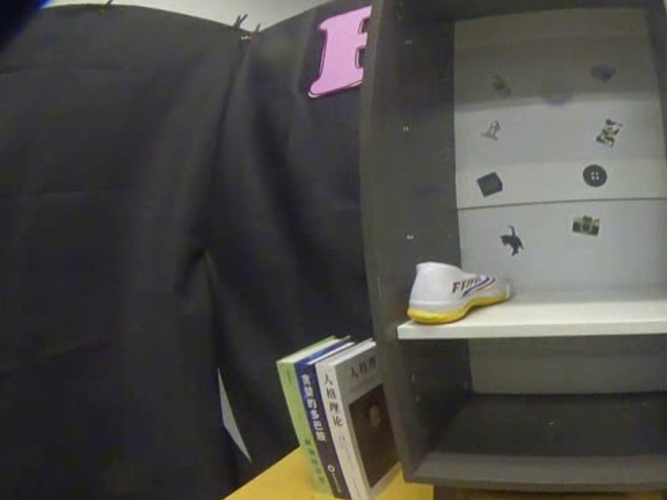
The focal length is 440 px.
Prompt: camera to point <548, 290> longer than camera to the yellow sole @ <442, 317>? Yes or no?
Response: Yes.

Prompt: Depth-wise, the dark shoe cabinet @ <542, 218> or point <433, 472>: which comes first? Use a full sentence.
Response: Between the dark shoe cabinet @ <542, 218> and point <433, 472>, the one closer to the camera is point <433, 472>.

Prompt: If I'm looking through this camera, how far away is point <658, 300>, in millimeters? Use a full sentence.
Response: The estimated depth of point <658, 300> from the camera is 417 mm.

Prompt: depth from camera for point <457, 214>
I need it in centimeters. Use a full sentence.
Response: Point <457, 214> has a depth from the camera of 68.9 cm.

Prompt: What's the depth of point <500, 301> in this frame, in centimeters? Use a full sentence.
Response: In camera coordinates, point <500, 301> has a depth of 52.5 cm.

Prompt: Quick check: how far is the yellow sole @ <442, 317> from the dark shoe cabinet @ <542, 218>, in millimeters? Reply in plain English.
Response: Straight-line distance, the yellow sole @ <442, 317> to the dark shoe cabinet @ <542, 218>: 306 mm.

